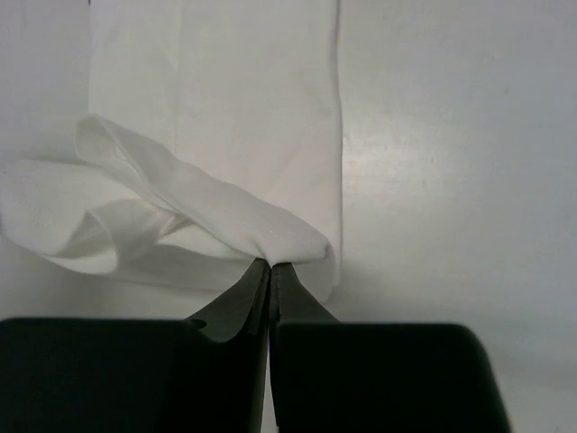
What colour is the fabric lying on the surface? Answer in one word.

White

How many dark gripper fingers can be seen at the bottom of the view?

Two fingers

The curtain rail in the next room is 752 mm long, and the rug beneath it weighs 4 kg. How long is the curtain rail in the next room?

752 mm

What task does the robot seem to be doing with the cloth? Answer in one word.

Folding

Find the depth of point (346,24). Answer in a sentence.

It's roughly 25.1 cm from the lens.

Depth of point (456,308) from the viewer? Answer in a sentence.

It's roughly 22.9 cm from the lens.

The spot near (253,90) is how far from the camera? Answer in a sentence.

I'd say 26.5 cm.

